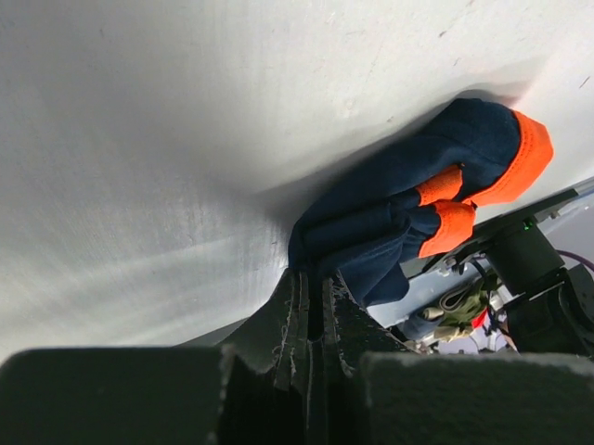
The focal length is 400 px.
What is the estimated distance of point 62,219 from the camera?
10.6 centimetres

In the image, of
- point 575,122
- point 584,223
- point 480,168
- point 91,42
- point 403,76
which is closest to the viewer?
point 91,42

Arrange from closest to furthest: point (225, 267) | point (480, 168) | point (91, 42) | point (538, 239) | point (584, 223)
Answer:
point (91, 42)
point (480, 168)
point (225, 267)
point (538, 239)
point (584, 223)

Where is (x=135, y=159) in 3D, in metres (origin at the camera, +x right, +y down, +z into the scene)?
(-0.039, -0.015, 0.099)

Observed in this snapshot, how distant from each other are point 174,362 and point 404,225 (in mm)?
115

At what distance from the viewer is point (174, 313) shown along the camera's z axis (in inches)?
8.00

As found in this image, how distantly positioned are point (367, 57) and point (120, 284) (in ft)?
0.382

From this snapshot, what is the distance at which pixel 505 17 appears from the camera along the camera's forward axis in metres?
0.114

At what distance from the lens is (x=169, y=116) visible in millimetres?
92

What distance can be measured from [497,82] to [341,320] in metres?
0.112

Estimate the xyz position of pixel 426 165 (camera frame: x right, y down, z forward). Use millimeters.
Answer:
(46, -20, 139)

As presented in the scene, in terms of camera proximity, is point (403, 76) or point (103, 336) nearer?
point (403, 76)

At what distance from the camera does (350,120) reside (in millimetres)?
126

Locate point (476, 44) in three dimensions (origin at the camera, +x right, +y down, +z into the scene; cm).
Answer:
(5.5, -5.4, 11.9)

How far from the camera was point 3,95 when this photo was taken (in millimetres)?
71

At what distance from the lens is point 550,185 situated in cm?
35.1

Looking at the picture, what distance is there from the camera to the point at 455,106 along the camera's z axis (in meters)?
0.141

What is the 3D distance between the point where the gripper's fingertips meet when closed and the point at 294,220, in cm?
3.2

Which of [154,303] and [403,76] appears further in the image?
[154,303]

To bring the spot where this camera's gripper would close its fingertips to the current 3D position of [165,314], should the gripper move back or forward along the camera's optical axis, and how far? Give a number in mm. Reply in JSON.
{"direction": "forward", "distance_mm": 51}

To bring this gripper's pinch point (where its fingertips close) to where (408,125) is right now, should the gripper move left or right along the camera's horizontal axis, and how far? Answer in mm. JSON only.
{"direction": "right", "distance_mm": 33}

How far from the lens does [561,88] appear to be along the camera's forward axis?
176 mm

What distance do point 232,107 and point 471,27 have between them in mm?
72

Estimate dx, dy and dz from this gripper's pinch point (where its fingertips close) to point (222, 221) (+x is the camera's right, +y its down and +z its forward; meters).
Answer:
(-0.034, -0.020, -0.005)

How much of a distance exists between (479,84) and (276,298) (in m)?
0.104

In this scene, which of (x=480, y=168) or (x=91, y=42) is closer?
(x=91, y=42)
